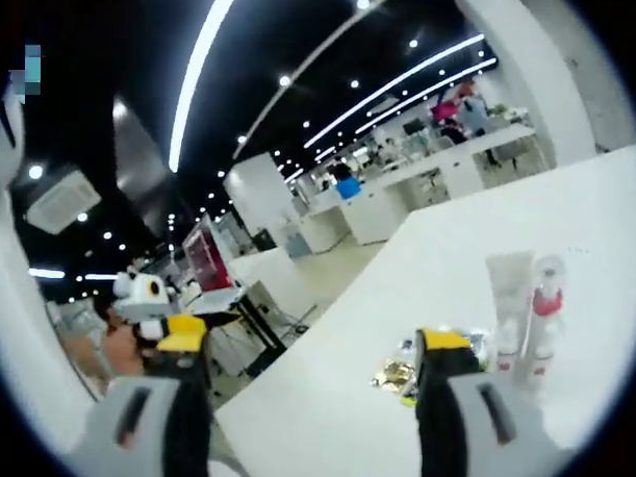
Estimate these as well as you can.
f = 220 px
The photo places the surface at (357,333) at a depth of 0.47 m.
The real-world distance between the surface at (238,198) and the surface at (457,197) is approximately 4.27 m.
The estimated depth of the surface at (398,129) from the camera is 4.78 m.
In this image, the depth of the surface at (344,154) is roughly 5.04 m.
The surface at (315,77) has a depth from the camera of 2.92 m.
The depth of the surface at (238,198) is 4.65 m.
